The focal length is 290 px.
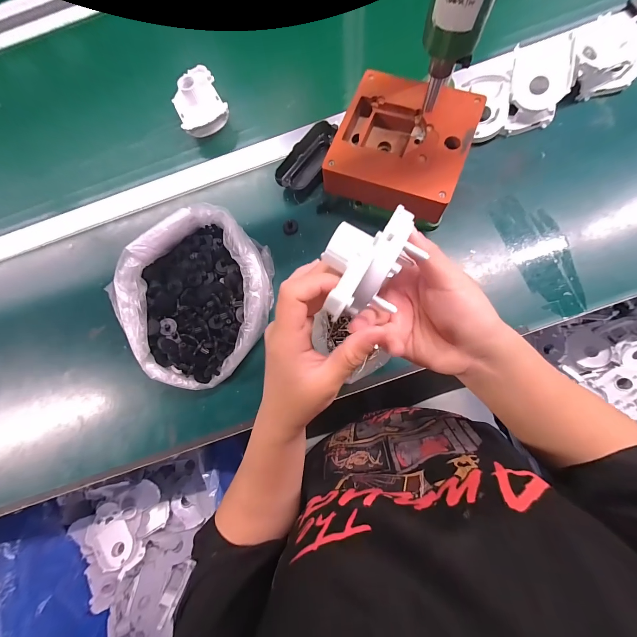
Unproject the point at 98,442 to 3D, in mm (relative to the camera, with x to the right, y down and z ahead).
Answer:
(-275, 155, 365)

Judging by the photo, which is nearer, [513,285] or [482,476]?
[482,476]

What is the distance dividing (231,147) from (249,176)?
3.49 inches

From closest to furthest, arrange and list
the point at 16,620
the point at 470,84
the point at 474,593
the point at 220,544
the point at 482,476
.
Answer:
the point at 474,593
the point at 482,476
the point at 220,544
the point at 470,84
the point at 16,620

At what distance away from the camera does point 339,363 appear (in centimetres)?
18.4

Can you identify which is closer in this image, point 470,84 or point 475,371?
point 475,371

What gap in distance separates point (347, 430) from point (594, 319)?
57.2 centimetres

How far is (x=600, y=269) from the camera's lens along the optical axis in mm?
352

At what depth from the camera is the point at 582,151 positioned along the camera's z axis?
0.385m

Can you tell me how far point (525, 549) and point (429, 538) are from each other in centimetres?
5.0

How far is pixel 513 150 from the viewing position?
0.401 meters

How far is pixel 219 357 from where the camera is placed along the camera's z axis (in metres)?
0.339

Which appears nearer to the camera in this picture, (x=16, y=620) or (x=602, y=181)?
(x=602, y=181)

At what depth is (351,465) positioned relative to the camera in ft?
0.984

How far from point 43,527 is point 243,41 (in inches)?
84.02

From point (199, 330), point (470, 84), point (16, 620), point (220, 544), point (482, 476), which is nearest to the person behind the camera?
point (482, 476)

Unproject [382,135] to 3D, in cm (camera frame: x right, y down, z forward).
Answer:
(8.2, -23.5, 37.4)

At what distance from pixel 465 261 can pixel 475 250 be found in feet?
0.062

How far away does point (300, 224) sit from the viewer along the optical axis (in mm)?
400

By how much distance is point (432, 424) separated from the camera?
13.14 inches

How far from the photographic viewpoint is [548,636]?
135mm

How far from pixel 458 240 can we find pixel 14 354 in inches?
23.91

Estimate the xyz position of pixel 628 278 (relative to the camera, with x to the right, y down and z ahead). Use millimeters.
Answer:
(369, -48, 348)
